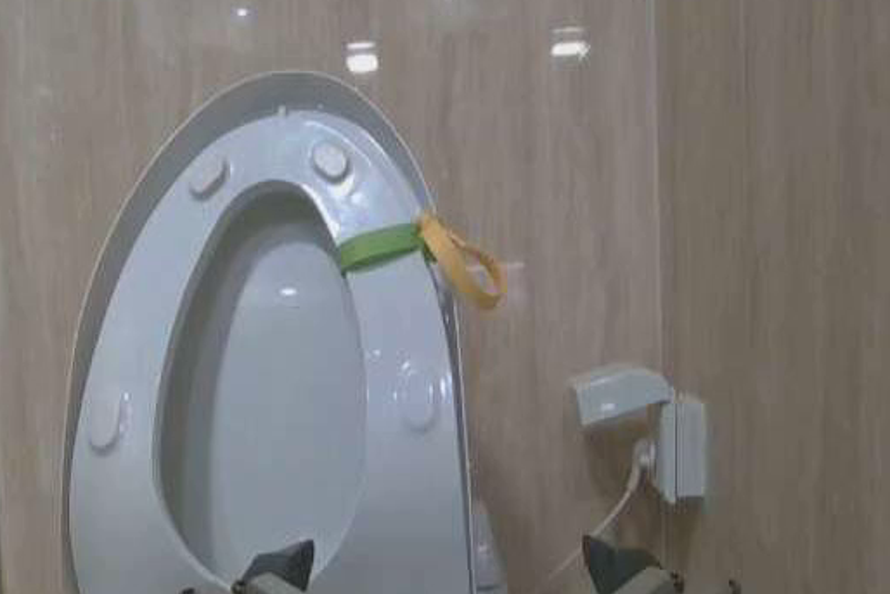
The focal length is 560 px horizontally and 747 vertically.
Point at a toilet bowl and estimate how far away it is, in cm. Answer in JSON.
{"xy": [264, 402], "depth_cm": 58.3}
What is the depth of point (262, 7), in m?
0.854
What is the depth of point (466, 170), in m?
0.850
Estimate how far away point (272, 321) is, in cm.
59.0
